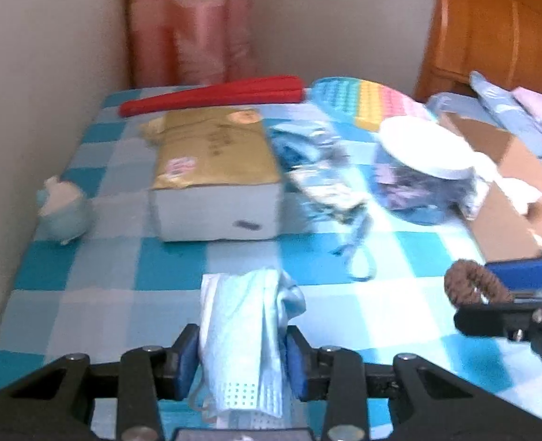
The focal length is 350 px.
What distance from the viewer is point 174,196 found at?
244 mm

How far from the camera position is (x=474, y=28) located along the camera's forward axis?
0.949m

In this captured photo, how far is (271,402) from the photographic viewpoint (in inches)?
4.24

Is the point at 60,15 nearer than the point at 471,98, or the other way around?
the point at 60,15

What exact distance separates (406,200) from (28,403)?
1.073 ft

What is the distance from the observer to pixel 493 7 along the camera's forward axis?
0.909m

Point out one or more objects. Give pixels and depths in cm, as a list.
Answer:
- gold tissue pack [216,169]: 25.3 cm
- red folded fan [214,96]: 48.1 cm
- small teal plush [66,211]: 24.5 cm
- checked tablecloth [106,273]: 24.7 cm
- light blue face mask [247,334]: 12.3 cm

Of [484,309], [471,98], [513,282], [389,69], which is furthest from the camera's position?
[389,69]

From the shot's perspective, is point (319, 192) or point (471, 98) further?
point (471, 98)

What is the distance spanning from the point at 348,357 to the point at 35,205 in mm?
309

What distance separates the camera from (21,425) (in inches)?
1.90

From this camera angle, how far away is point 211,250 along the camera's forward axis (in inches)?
10.84

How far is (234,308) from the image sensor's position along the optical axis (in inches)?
5.23

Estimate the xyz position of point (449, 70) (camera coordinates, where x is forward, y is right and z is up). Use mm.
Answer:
(1037, 630, 532)

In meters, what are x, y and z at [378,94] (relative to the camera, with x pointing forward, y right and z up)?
(0.571, 0.191, 0.222)

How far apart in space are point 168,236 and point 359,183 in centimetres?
20.8

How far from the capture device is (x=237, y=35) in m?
0.645

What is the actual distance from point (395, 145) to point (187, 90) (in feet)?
1.067
